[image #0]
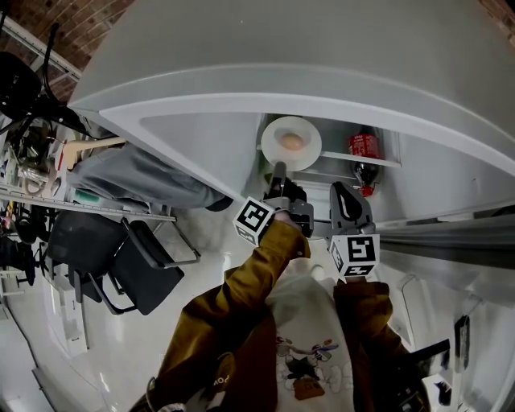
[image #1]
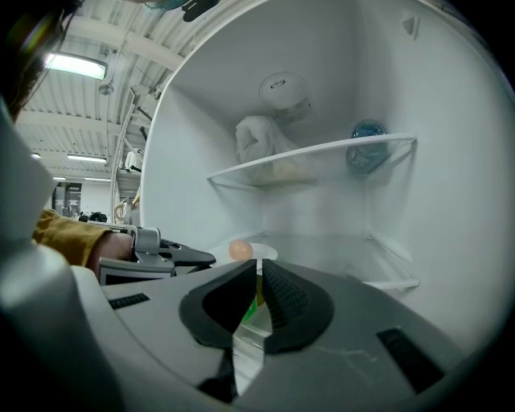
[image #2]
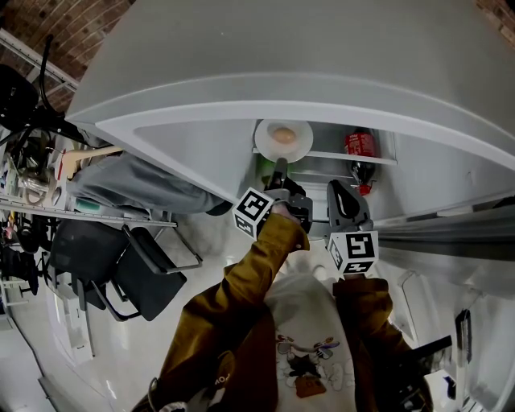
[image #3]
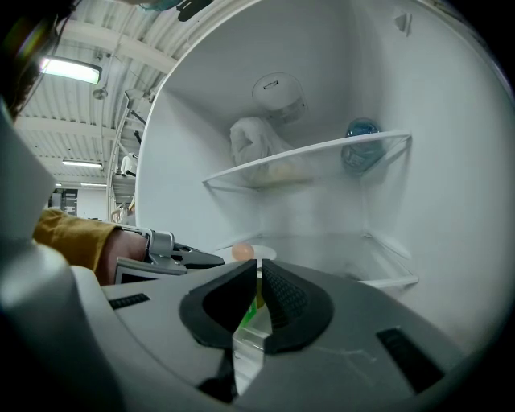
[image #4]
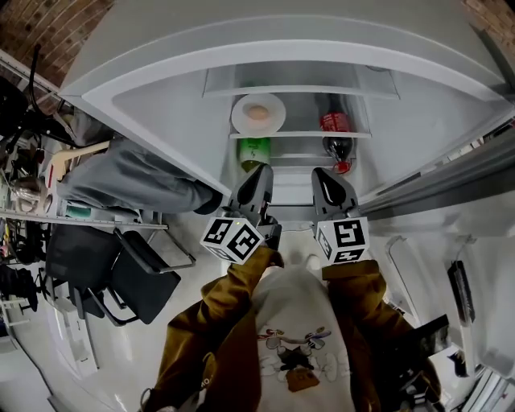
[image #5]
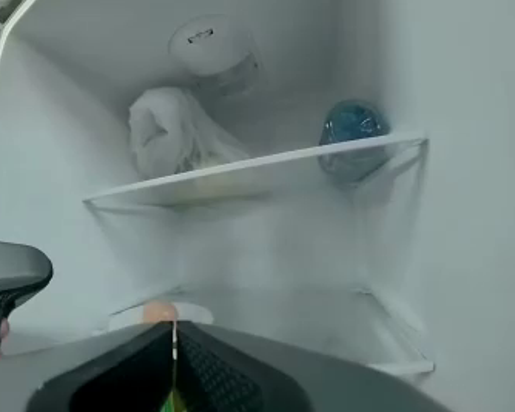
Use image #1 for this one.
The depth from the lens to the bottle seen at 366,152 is 179 millimetres.
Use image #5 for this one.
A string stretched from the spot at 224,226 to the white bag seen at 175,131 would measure 244 millimetres.
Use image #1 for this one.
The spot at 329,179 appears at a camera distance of 396 millimetres.
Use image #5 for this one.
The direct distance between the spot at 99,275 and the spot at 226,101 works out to 400 millimetres.
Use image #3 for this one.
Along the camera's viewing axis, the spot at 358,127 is 173 millimetres out.
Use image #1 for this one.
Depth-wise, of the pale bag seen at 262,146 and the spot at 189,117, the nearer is the spot at 189,117.
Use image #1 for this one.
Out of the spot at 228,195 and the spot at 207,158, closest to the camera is the spot at 207,158.
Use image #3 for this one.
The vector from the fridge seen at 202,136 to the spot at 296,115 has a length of 293 millimetres.
